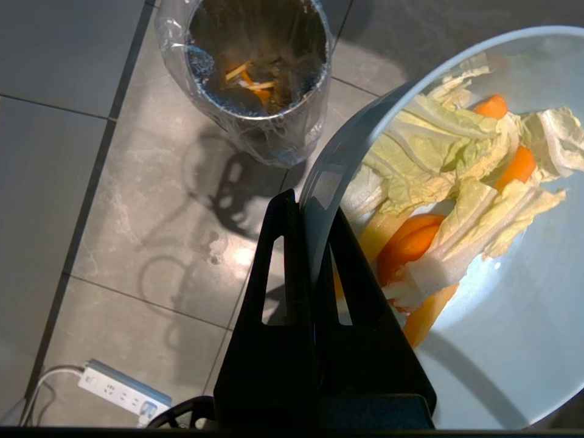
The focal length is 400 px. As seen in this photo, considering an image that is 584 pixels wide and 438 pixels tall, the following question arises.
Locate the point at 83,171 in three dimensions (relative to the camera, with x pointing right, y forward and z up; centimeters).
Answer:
(-37.2, 68.3, 8.4)

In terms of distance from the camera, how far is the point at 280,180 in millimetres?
858

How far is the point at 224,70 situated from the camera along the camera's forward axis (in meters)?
0.692

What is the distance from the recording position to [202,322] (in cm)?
89.4

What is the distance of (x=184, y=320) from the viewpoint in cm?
89.0

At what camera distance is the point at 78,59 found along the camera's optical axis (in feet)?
1.753

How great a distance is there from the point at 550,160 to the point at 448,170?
0.032 m

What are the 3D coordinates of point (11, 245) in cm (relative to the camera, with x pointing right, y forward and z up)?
(-39.4, 53.0, -3.7)

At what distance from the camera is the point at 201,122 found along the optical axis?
2.689 ft

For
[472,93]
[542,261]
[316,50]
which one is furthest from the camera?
[316,50]

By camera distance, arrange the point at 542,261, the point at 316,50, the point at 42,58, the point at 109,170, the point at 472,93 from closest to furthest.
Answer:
the point at 472,93 → the point at 542,261 → the point at 42,58 → the point at 316,50 → the point at 109,170

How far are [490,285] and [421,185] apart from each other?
9.1cm

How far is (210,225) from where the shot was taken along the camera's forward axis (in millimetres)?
858

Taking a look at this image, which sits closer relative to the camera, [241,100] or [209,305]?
[241,100]

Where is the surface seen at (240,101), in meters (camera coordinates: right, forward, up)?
(-0.074, 0.562, 0.167)

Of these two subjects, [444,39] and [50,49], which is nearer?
[50,49]

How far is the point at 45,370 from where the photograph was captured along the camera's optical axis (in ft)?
2.874

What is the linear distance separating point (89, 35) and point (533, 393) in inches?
24.82

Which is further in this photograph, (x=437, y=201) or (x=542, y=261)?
(x=542, y=261)

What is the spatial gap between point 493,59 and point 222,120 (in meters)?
0.501

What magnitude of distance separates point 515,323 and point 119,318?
2.868ft

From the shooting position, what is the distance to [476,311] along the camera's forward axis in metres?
0.180

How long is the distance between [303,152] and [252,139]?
0.344 feet
